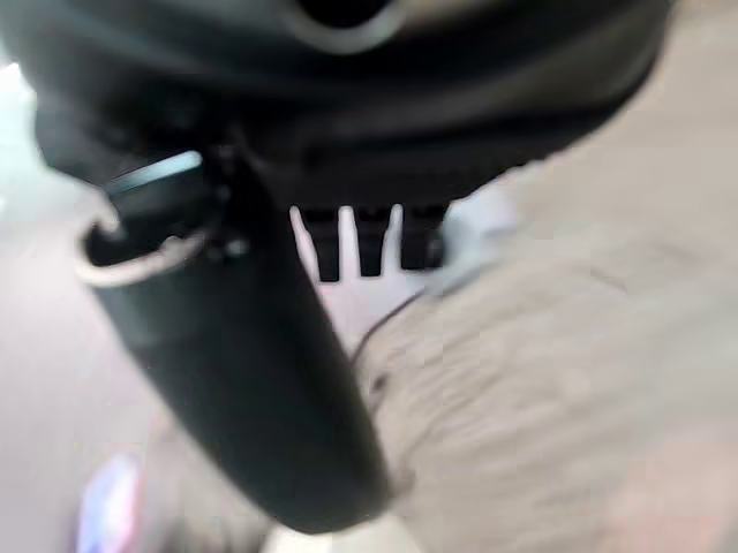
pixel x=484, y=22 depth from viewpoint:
4.8 centimeters.
